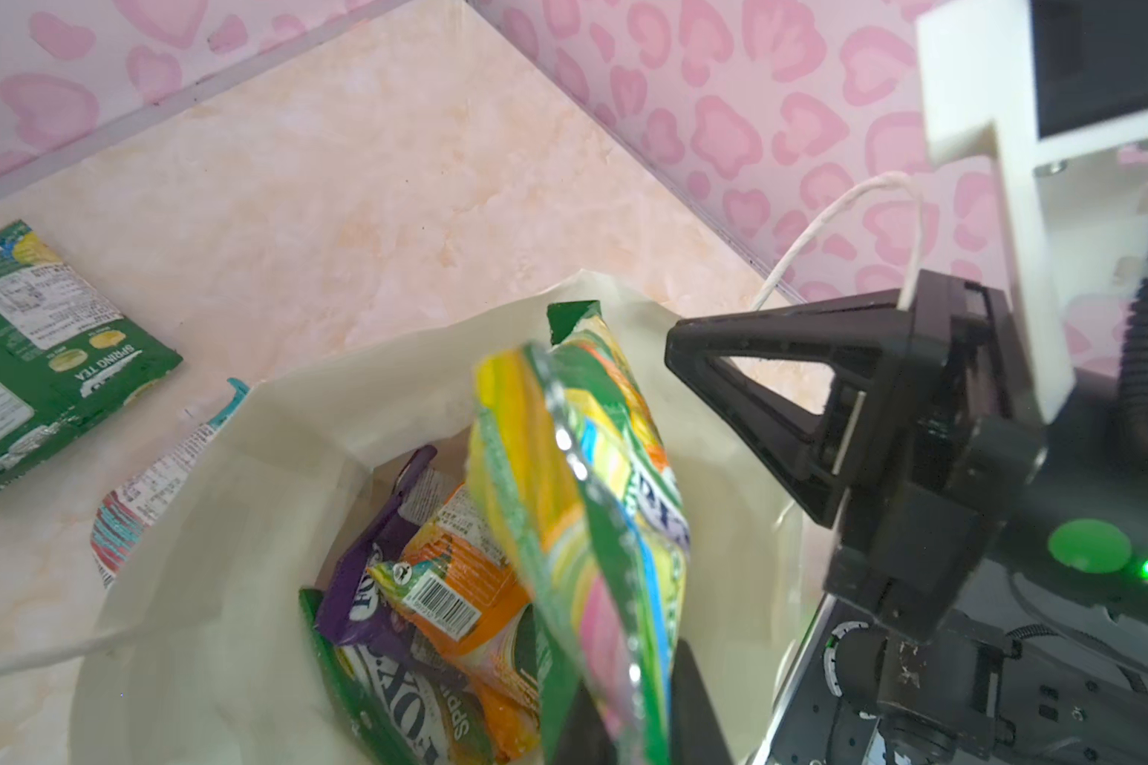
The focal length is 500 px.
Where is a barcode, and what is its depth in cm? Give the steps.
Pixel: (434, 601)
Opposite edges: (414, 584), (470, 629)
Apparent size = sqrt((470 - 414)^2 + (629 - 584)^2) = 72 px
Real size: about 3.7 cm
Distance = focal length * real size / apparent size = 500 * 3.7 / 72 = 25.7 cm
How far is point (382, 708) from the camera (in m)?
0.250
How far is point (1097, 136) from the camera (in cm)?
9.8
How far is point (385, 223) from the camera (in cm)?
45.8
